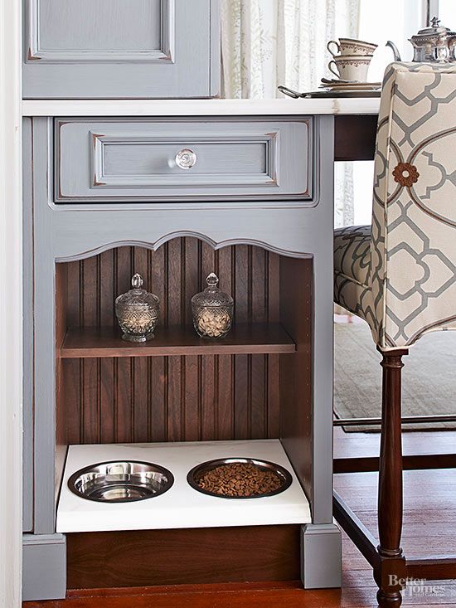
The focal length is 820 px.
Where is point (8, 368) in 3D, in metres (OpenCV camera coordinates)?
(-0.34, 0.10, 1.26)

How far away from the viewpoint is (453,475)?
6.95ft

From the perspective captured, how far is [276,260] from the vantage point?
1.87 m

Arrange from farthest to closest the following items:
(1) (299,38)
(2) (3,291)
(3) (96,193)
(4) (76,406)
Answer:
1. (1) (299,38)
2. (4) (76,406)
3. (3) (96,193)
4. (2) (3,291)

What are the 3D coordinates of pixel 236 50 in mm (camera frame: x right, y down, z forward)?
(45, -1300, 4195)

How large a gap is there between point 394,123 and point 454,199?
153 mm

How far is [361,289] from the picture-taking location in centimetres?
144

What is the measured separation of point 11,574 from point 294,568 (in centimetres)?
55

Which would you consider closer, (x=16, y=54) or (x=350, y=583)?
(x=16, y=54)

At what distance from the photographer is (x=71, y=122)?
4.62ft

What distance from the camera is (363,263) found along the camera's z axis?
1457 mm

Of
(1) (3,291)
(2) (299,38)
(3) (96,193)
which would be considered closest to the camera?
(1) (3,291)

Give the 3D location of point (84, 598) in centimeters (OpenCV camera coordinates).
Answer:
(-26, 54, 149)

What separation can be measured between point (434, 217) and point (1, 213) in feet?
2.16

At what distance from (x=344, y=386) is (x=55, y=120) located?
190cm

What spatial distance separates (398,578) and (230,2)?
11.3ft

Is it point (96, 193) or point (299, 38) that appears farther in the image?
point (299, 38)

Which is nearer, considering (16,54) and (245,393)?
(16,54)

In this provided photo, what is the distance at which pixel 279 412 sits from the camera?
189 centimetres

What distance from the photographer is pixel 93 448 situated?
5.96 ft

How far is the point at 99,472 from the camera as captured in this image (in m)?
1.70

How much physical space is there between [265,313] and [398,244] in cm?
62

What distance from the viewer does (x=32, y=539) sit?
1.47 meters
